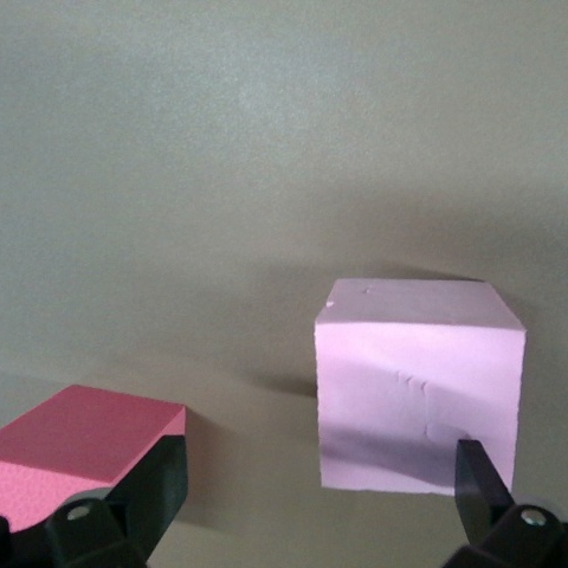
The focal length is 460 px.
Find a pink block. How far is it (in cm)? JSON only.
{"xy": [421, 355], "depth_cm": 14.0}
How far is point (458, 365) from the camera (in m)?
0.140
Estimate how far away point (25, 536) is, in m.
0.102
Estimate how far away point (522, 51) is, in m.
0.169
